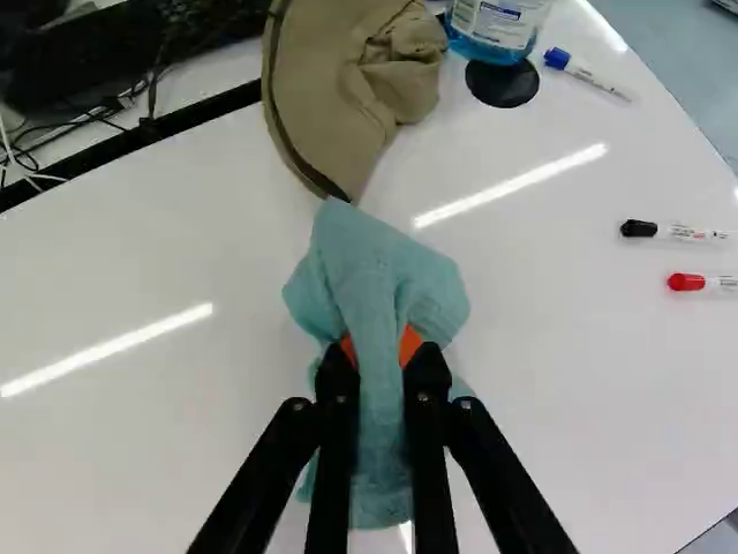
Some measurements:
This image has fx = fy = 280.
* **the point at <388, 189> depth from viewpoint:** 303 mm.
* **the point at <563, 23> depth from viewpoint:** 351 mm.
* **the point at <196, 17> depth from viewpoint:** 315 mm.
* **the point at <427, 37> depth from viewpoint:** 291 mm.
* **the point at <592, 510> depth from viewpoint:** 233 mm.
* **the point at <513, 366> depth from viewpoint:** 261 mm.
